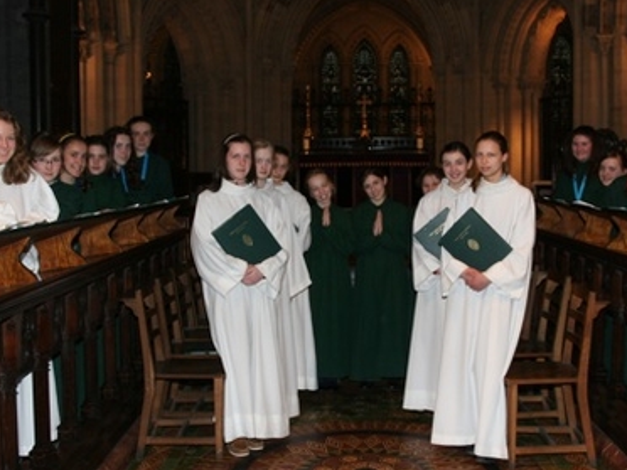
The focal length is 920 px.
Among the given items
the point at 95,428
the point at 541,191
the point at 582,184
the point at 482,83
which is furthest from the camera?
the point at 482,83

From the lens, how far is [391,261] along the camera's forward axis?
22.9 ft

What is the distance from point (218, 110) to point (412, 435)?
50.5ft

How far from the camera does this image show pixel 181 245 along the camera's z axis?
26.4 ft

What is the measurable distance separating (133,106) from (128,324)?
1129cm

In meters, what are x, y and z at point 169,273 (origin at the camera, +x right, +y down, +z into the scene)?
(-0.97, 0.26, 6.24)

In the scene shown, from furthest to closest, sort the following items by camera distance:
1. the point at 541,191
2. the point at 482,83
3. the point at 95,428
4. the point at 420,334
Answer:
the point at 482,83, the point at 541,191, the point at 420,334, the point at 95,428

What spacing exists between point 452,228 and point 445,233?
0.22 feet

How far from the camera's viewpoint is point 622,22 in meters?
15.1

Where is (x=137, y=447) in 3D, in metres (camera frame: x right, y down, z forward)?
(-1.00, 1.21, 5.30)

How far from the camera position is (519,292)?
5.04 metres

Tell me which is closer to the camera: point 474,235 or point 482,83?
point 474,235

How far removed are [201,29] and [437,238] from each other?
15.0 m

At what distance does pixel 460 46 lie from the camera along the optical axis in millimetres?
19863

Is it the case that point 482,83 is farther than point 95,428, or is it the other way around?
point 482,83

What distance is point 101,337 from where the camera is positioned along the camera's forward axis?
226 inches

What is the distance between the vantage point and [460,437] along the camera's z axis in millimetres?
5179

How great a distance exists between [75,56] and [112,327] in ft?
21.9

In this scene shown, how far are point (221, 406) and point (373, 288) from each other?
2.11m

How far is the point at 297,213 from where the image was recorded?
6.63 meters

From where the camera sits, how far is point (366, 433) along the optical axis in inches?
223

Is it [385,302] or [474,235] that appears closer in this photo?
[474,235]

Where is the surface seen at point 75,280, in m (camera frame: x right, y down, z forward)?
(-1.15, 0.22, 4.49)
